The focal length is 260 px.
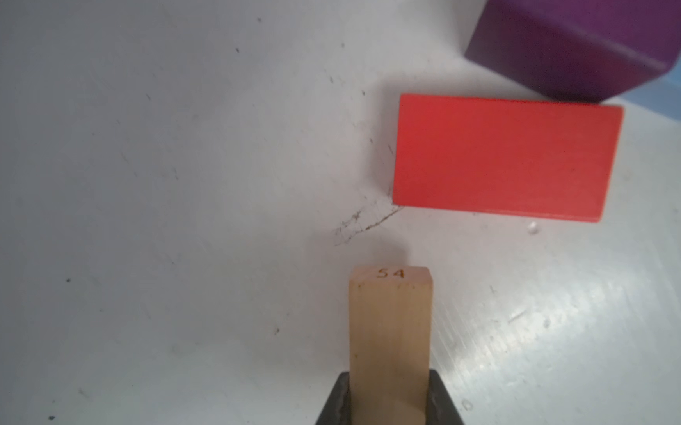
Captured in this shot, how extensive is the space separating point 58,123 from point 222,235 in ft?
0.243

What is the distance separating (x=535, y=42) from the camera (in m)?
0.059

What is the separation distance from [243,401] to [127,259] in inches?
2.88

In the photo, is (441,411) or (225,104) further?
(225,104)

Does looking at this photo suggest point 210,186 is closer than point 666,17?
No

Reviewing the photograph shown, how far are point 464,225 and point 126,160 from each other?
0.416 feet

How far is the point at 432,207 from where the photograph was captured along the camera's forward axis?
0.076 meters

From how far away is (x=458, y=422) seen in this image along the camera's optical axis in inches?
2.50

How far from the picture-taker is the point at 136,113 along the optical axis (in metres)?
0.104

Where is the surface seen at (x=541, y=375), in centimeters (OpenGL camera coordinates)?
(7.2, -5.5, -8.6)

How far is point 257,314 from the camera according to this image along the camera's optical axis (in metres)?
0.106

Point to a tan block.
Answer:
[389,322]

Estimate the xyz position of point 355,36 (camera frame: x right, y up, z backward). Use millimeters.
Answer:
(5, 52, -84)

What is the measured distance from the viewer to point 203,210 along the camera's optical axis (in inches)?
4.12

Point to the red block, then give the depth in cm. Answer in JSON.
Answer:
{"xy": [505, 158], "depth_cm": 7.0}

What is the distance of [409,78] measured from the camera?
82 mm

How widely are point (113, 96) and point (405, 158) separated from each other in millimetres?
109

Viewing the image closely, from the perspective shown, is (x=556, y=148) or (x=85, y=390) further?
(x=85, y=390)

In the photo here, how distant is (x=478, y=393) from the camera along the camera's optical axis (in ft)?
0.301
